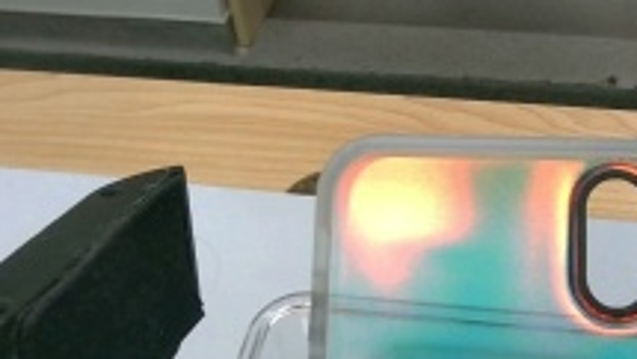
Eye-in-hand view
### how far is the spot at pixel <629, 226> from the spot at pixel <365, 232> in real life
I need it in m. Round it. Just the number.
0.15

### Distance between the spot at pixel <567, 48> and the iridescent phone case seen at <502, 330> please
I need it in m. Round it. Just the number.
1.41

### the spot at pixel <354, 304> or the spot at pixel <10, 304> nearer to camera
spot at pixel <10, 304>

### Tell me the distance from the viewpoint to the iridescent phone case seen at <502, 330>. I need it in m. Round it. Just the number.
0.13

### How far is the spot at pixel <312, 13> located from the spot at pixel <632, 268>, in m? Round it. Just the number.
1.47

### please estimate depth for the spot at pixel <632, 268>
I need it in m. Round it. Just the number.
0.22

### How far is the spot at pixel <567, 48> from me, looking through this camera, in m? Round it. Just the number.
1.39

